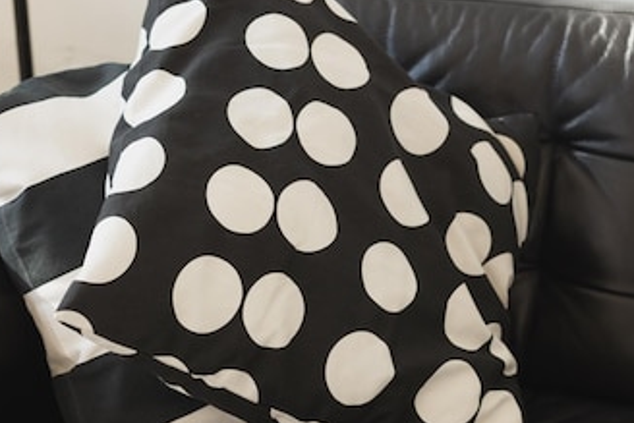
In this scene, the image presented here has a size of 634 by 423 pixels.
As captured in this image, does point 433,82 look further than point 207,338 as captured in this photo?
Yes

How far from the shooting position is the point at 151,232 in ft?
4.14

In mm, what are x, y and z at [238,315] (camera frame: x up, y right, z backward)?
(-91, -68, -1278)

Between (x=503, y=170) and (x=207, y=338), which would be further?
(x=503, y=170)

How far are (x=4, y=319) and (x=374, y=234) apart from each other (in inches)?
14.4

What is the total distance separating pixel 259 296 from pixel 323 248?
0.08 m

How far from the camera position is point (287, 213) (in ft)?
4.35

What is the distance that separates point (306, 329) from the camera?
1.31m

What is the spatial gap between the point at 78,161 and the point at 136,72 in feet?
0.34

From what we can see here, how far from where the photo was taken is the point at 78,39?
2090 millimetres

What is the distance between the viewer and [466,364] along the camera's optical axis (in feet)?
4.55

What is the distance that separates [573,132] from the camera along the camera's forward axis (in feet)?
5.26

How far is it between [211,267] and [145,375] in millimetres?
158

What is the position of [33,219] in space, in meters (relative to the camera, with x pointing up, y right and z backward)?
(-0.01, -0.27, -1.40)

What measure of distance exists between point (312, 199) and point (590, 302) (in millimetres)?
413

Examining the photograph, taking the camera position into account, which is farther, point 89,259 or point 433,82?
point 433,82

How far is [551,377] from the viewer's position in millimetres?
1638

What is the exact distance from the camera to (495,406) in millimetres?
1410

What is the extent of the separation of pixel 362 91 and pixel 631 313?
0.40 m

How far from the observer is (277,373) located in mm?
1293

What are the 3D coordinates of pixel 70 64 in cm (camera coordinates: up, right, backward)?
(21, -36, -212)
